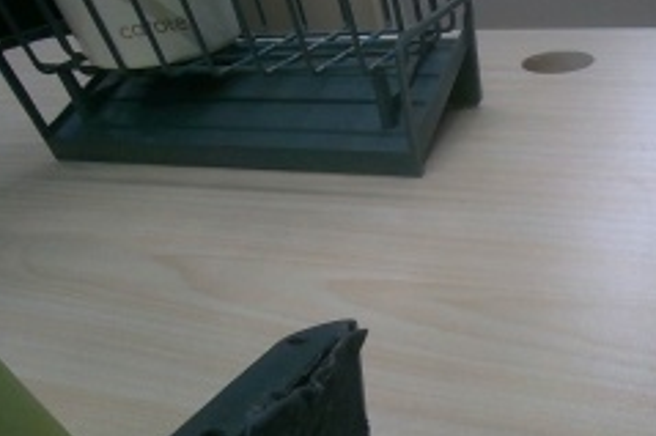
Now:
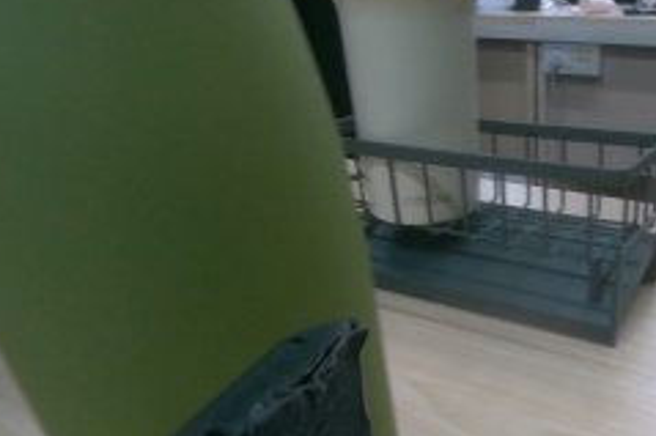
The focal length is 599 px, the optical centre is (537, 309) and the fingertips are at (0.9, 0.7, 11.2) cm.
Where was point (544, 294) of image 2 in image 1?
[327, 129]
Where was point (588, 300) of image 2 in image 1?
[381, 126]
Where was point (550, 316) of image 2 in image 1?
[335, 153]
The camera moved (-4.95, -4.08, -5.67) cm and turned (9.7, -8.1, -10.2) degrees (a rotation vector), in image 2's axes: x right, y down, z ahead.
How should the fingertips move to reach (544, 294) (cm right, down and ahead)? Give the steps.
In image 1: (327, 129)
Lens distortion: small
With the camera's turn undone = (327, 129) rotated by (-9.7, 8.1, 10.2) degrees = (448, 215)
Shift in x = 448 - 544 = -96 px
Pixels from centre = 448 - 537 = -89 px
Depth = (focal length * move right - pixels from centre * move ahead) / shift = (599 * (-4.95) - (-89) * (-5.67)) / (-96) = (-2965.05 - 504.63) / (-96) = -3469.68 / (-96) = 36.1 cm
Right of the camera = (x - centre x) * depth / focal length = (544 - 537) * 36.1 / 599 = 0.4 cm
Down from the camera = (y - centre y) * depth / focal length = (294 - 309) * 36.1 / 599 = -0.9 cm
Offset = (right, down, depth) - fingertips = (0.4, -0.9, 36.1) - (0.9, 0.7, 11.2) = (-0.5, -1.6, 24.9) cm
Would the fingertips close on that exact spot? no
